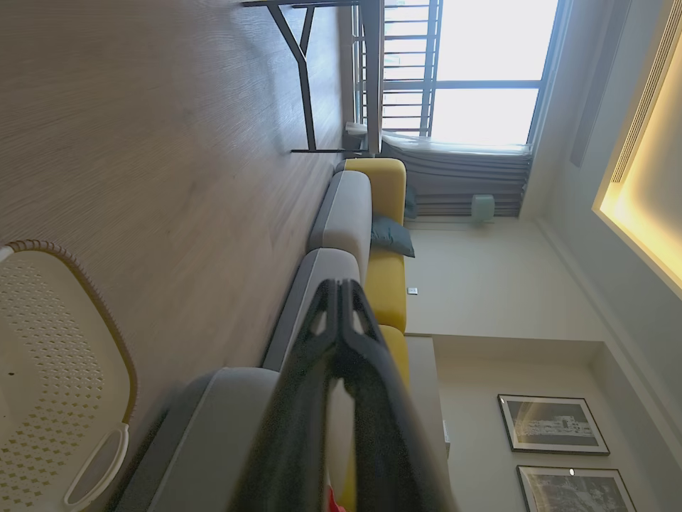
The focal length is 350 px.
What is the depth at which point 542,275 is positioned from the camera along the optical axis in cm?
299.3

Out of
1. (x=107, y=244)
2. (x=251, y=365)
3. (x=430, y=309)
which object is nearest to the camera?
(x=107, y=244)

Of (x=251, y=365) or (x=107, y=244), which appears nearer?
(x=107, y=244)

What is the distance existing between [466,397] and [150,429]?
2.210 meters

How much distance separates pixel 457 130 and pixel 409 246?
1.554 m

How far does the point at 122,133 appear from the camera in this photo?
2.159 ft

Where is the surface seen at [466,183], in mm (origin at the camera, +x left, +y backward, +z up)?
(-1322, -3613, 768)

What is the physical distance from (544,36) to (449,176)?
148.1cm

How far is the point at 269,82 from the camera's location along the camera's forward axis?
4.670 feet

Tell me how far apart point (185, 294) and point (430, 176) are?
3191 millimetres

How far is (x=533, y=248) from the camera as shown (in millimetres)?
3322

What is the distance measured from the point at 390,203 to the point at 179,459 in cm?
259.7

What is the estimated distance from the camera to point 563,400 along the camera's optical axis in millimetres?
2374

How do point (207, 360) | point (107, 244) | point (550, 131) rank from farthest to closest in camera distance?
point (550, 131) > point (207, 360) > point (107, 244)

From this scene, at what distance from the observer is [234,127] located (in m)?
1.125

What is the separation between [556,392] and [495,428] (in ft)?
1.864

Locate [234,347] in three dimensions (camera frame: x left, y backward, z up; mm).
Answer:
(358, -1172, -304)

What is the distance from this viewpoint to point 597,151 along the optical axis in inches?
109.69

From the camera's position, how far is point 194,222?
917mm

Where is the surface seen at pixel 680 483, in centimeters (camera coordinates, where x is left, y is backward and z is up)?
(-181.9, -174.2, -122.9)

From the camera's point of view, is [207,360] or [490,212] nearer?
[207,360]

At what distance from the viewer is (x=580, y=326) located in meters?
2.526

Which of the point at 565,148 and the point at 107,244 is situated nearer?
the point at 107,244
